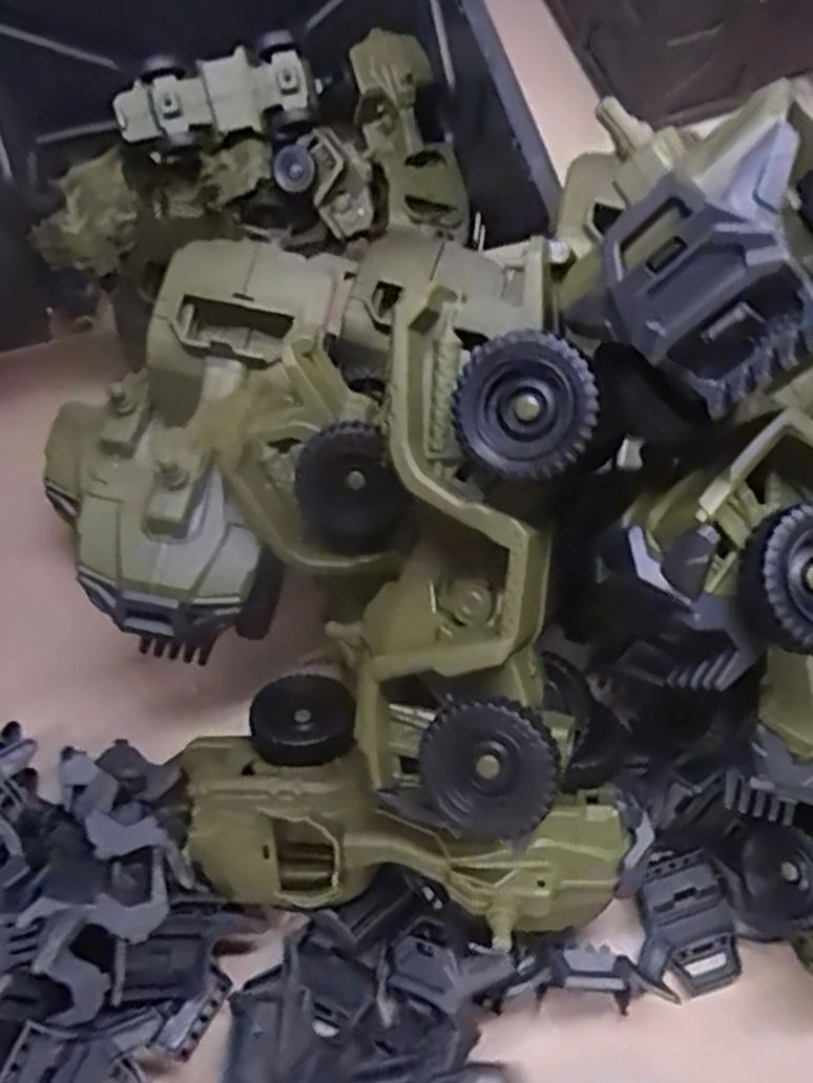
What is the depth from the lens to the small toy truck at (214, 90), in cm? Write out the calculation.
Edge pixels: (120, 131), (310, 71)
Real size across the line of sight ≈ 19.2 cm
Apparent size = √((310 − 120)² + (131 − 71)²) = 199 px
Focal length ≈ 830 px
Distance = focal length × real size ÷ apparent size = 830 × 19.2 ÷ 199 = 80.1 cm
